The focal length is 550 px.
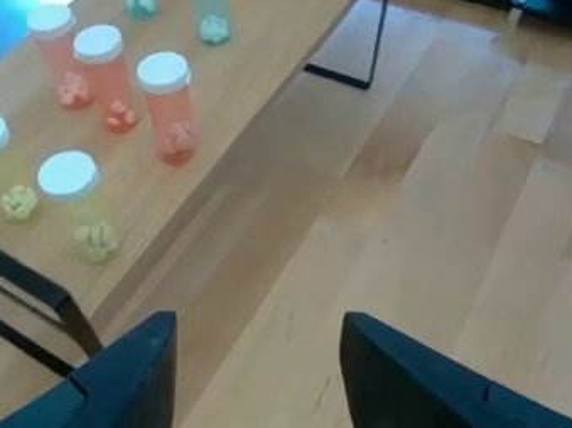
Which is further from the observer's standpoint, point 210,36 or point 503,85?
point 503,85

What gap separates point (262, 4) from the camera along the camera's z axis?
44.5cm

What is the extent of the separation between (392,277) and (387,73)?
0.859ft

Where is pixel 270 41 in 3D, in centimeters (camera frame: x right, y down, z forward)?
(-1.3, -12.7, 41.4)

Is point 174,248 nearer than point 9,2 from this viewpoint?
Yes

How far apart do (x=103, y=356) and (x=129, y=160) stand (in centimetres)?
26.3

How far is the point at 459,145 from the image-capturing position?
550 mm

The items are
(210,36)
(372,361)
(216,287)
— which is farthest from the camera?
(216,287)

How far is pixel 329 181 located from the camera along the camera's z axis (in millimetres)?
519

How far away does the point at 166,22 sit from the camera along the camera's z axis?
428 mm

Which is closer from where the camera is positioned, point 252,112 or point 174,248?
point 252,112

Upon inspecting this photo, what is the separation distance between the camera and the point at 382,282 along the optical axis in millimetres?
450

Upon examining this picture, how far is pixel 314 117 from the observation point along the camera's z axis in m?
0.57

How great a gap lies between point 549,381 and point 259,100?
11.02 inches

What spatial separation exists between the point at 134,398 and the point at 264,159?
1.549 feet

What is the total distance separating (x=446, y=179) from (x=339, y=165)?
3.74 inches

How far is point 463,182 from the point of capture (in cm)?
52.0

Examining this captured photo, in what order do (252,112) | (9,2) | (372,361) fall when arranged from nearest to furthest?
1. (372,361)
2. (252,112)
3. (9,2)

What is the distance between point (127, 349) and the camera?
0.275 ft

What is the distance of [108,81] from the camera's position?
0.33 m

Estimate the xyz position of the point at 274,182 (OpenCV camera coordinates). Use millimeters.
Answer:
(-13, -28, 516)

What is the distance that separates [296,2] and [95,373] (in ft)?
1.38

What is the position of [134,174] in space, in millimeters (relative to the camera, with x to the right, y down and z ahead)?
(-92, -24, 323)
